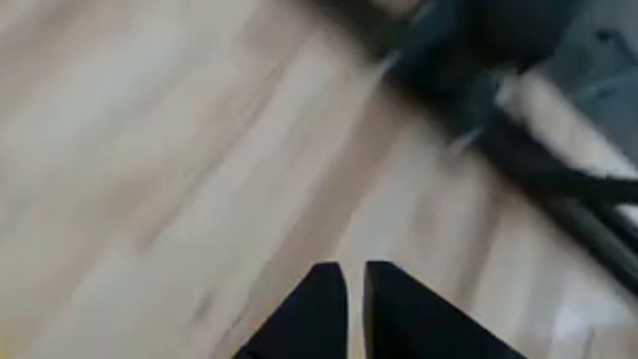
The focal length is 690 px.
distance camera pixel (377,54)
In centimeters, please. Round it. Answer in JSON. -> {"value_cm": 68}
I want the one farther from the camera, pixel (122,306) or pixel (498,185). Answer in JSON. -> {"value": "pixel (498,185)"}
Is it the case that pixel (160,268) lies farther from the camera than pixel (347,105)? Answer in JSON. -> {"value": false}
Pixel (234,258) further away than pixel (437,69)? Answer in JSON. -> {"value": false}
Estimate the distance that separates pixel (160,268) and pixel (122,306). In centimeters, please. Round it. Answer in JSON. -> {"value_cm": 4}
